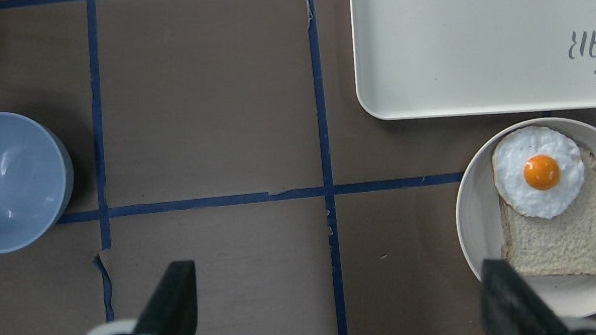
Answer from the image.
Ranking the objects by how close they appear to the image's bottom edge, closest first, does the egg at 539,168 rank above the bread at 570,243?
No.
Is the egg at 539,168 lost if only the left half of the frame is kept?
Yes.
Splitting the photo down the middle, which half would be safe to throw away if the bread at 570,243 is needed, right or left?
Left.
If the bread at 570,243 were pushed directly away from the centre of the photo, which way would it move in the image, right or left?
Right.
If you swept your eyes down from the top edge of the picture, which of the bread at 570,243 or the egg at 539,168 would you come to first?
The egg.
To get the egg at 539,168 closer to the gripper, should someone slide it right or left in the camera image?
Left.
